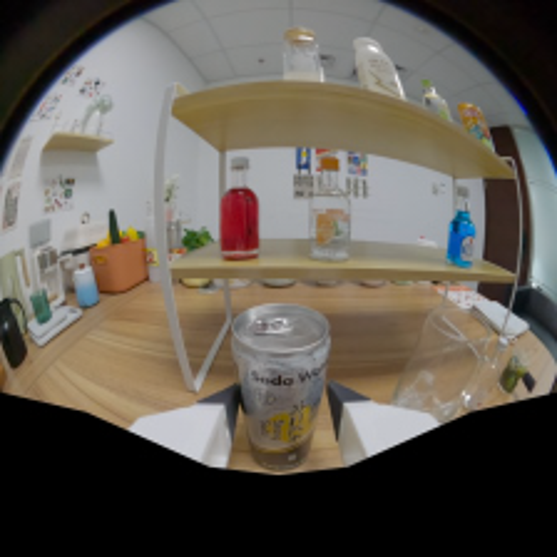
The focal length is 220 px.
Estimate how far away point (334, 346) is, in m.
0.331
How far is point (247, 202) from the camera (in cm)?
18.7
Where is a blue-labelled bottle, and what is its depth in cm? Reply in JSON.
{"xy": [461, 230], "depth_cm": 17.7}
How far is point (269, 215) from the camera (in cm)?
193.7
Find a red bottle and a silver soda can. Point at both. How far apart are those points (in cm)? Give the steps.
Red bottle: pixel (239, 205), depth: about 18.5 cm
Silver soda can: pixel (282, 351), depth: about 9.4 cm
Difference across the image: about 10.6 cm
Depth difference = 18.5 - 9.4 = 9.1 cm
Total distance = sqrt(difference across the image^2 + depth difference^2) = sqrt(10.6^2 + 9.1^2) = 14.0 cm
